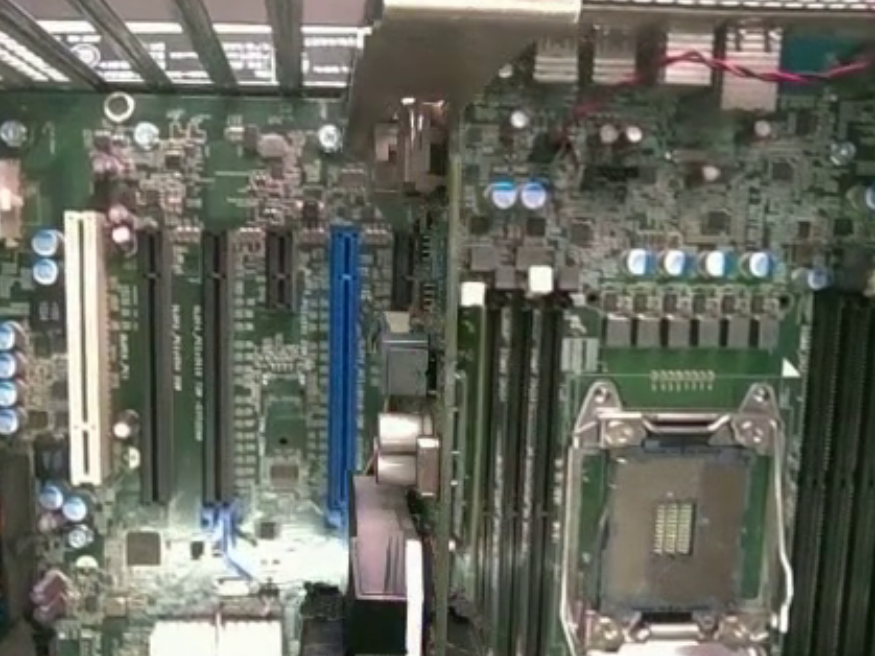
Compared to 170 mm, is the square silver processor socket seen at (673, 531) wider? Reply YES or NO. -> NO
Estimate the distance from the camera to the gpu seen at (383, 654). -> The camera is 122 mm from the gpu seen at (383, 654).
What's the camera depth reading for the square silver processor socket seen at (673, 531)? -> It's roughly 284 mm from the lens.
